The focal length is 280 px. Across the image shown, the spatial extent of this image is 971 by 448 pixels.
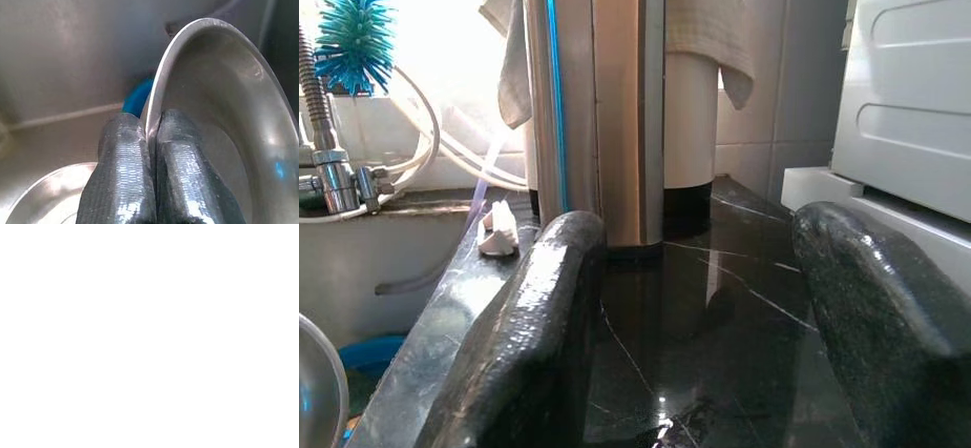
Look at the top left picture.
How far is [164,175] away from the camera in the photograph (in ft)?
0.227

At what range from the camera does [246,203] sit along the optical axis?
0.194 m

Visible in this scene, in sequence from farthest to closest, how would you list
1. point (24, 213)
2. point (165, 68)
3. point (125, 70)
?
point (125, 70), point (24, 213), point (165, 68)

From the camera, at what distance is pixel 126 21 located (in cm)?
32.5

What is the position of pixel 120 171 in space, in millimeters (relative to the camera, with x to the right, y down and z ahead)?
(-7, 14, 63)

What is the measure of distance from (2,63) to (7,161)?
13.4 cm

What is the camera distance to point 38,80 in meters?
0.354

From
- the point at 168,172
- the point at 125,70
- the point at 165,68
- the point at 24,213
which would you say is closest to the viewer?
the point at 168,172

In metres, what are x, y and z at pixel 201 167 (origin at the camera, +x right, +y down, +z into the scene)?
(0.012, 0.013, 0.066)

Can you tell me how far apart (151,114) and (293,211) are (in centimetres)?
16.0

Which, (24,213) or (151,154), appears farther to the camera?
(24,213)

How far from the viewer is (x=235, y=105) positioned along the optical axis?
193mm

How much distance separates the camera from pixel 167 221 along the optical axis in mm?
62

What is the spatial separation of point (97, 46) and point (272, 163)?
239 mm

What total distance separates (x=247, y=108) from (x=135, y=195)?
0.159 metres

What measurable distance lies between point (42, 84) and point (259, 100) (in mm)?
276

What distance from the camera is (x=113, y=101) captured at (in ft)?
1.322

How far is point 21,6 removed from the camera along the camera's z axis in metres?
0.286

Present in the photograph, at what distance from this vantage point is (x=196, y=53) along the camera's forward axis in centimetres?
15.4

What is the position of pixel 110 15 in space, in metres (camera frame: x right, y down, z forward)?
(-0.046, -0.114, 0.316)

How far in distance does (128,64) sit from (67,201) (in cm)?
19.0

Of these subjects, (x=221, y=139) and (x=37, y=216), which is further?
(x=37, y=216)

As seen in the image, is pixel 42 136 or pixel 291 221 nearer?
pixel 291 221
